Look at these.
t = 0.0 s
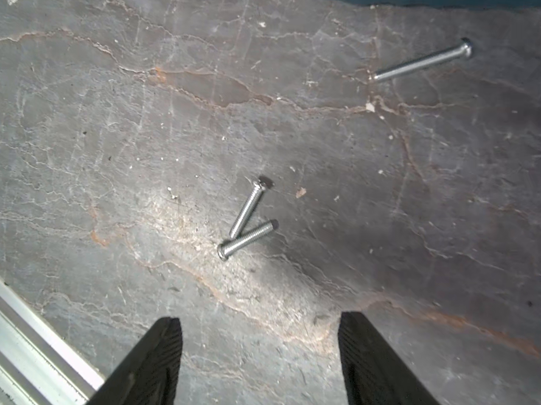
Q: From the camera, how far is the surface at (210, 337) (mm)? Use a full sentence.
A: From the viewpoint of this photo, the surface at (210, 337) is 170 mm away.
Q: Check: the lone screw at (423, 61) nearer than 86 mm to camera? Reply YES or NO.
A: NO
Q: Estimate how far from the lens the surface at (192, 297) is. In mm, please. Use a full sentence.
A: The depth of the surface at (192, 297) is 170 mm.
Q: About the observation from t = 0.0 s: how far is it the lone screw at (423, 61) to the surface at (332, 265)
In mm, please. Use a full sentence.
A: The vector from the lone screw at (423, 61) to the surface at (332, 265) has a length of 105 mm.
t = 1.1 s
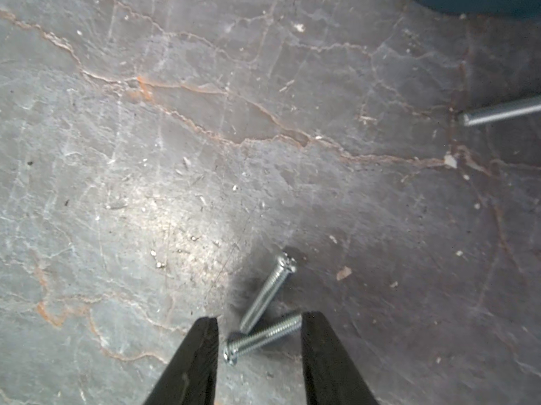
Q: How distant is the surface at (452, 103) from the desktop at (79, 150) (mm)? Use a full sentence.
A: A straight line from the desktop at (79, 150) to the surface at (452, 103) would be 147 mm long.
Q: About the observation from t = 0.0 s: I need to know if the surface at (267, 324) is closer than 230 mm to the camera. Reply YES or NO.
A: YES
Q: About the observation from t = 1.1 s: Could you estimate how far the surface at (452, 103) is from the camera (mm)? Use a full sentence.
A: The distance from the camera to the surface at (452, 103) is 102 mm.
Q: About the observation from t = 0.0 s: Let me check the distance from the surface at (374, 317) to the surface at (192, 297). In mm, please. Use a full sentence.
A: The straight-line distance between the surface at (374, 317) and the surface at (192, 297) is 101 mm.
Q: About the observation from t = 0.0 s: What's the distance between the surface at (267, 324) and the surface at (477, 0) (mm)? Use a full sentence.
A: The straight-line distance between the surface at (267, 324) and the surface at (477, 0) is 179 mm.
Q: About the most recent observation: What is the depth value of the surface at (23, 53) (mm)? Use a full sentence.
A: Seen from the camera, the surface at (23, 53) lies at a depth of 114 mm.
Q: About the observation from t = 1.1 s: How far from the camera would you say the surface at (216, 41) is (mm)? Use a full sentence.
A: The surface at (216, 41) is at a depth of 106 mm.
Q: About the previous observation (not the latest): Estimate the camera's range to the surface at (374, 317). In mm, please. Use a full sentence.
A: In camera coordinates, the surface at (374, 317) has a depth of 155 mm.
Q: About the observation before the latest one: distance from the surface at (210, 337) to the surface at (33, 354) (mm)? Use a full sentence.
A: Taking depth into account, the surface at (210, 337) and the surface at (33, 354) are 127 mm apart.
